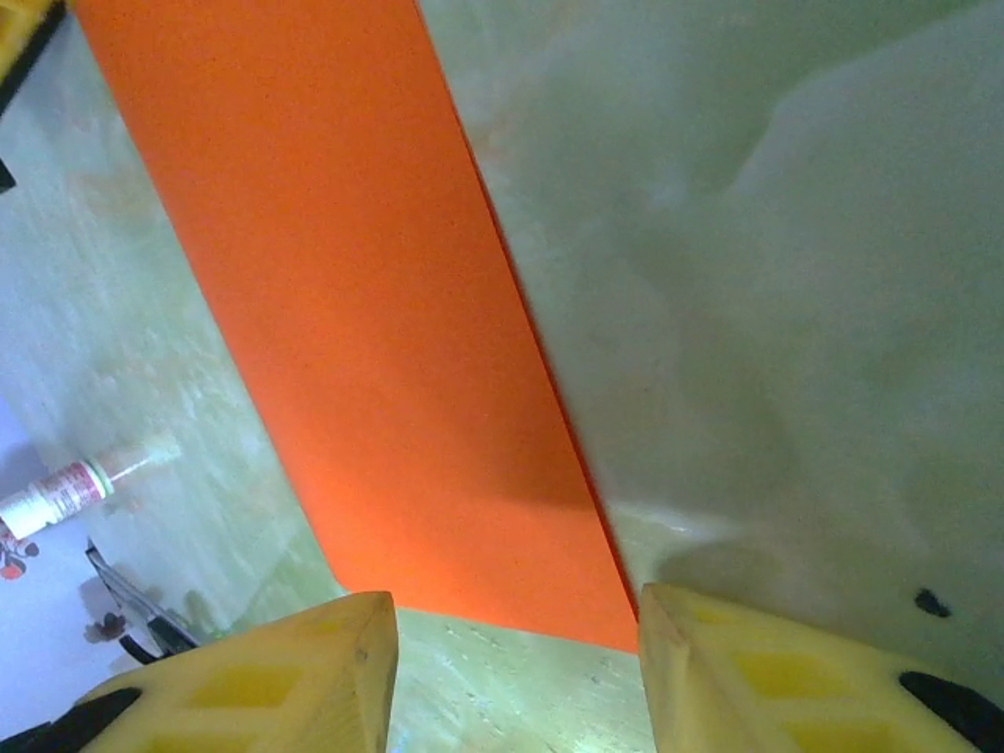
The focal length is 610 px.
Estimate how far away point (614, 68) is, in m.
0.063
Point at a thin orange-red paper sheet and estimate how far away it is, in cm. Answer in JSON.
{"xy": [294, 126], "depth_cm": 10.1}
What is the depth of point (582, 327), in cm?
8.1
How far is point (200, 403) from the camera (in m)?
0.195
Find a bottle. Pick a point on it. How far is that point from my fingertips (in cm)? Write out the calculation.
Where the fingertips would meet: pixel (517, 616), depth ≈ 9.3 cm
Bottle: pixel (82, 485), depth ≈ 37.9 cm
Ahead = object depth - fingertip depth = 37.9 - 9.3 = 28.6 cm
Right of the fingertips ≈ -26.8 cm
Down from the fingertips ≈ 3.1 cm
Distance = √(ahead² + right² + down²) = √(28.6² + (-26.8)² + 3.1²) = 39.3 cm
